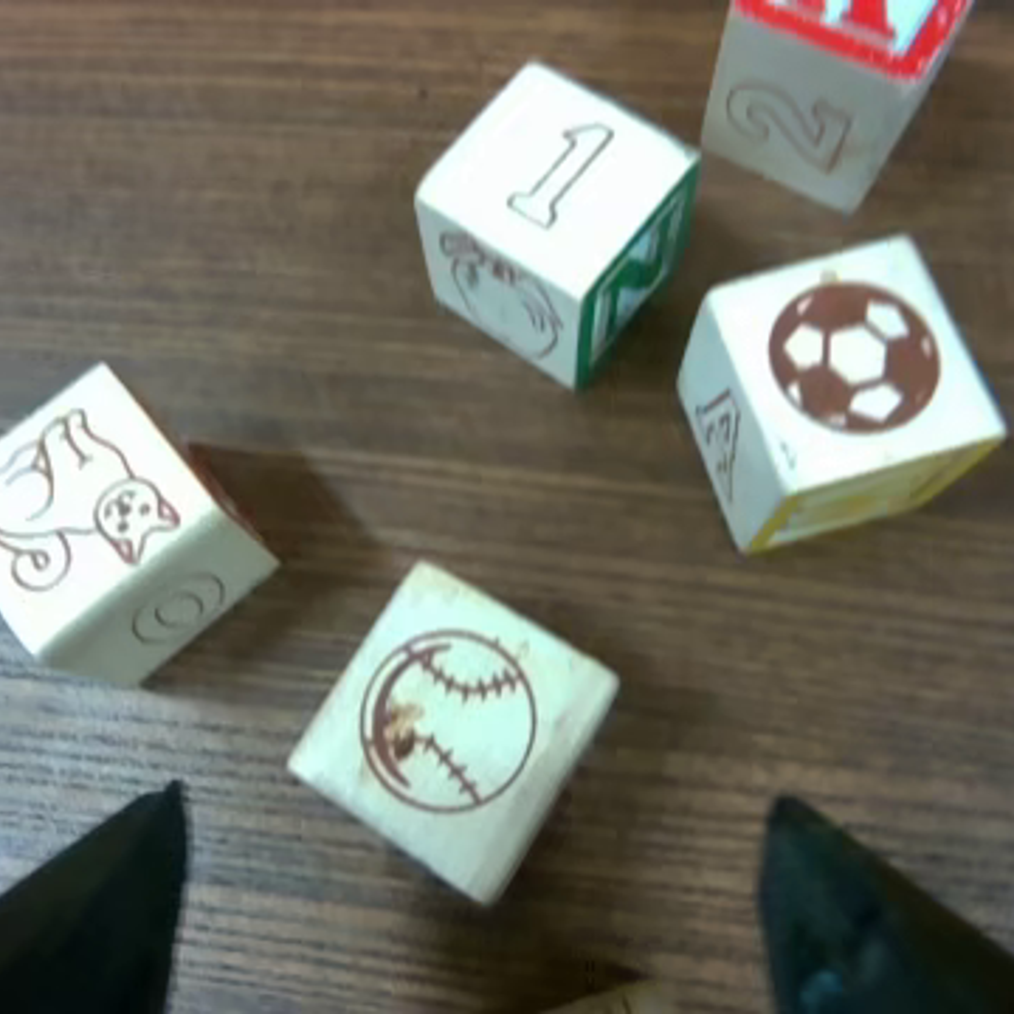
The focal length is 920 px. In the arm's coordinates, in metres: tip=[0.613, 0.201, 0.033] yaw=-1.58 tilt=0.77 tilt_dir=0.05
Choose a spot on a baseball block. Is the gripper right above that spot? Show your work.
Baseball block: pixel (446, 725)
Going straight down, the gripper lands at: (476, 838)
Gap right in the image ≈ -0.004 m
Gap up in the image ≈ 0.013 m
Image right, in the arm's axes = (cos(yaw), sin(yaw)) = (cos(-1.58), sin(-1.58)) = (-0.009, -1.000)
Image up, in the arm's axes = (-sin(yaw), cos(yaw)) = (1.000, -0.009)
Move = gap right × image right + gap up × image up = -0.004 × (-0.009, -1.000) + 0.013 × (1.000, -0.009) = (0.013, 0.004) m
Goal = tip + move = (0.613, 0.201) + (0.013, 0.004) = (0.626, 0.205) m
Length of the move = √(0.013² + 0.004²) = 0.014 m
Lined up (within 0.02 m)? 0.014 < 0.02, so yes
